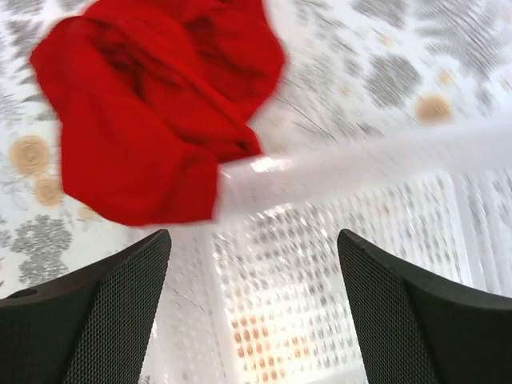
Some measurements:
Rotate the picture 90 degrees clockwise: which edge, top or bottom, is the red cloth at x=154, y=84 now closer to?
top
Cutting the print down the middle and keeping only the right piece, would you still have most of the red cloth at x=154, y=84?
no
